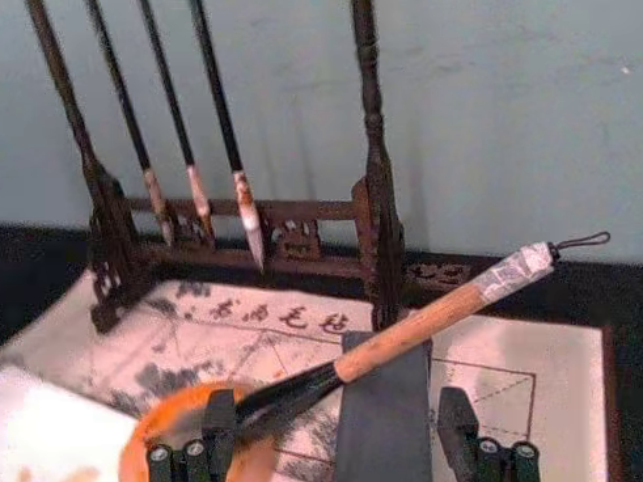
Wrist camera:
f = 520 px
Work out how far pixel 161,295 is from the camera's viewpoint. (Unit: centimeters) 49.8 cm.
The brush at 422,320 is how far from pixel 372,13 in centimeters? 17.3 cm.
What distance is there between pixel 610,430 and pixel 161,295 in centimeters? 38.4 cm.
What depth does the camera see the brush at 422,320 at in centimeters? 23.8 cm.
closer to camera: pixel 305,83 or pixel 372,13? Pixel 372,13.
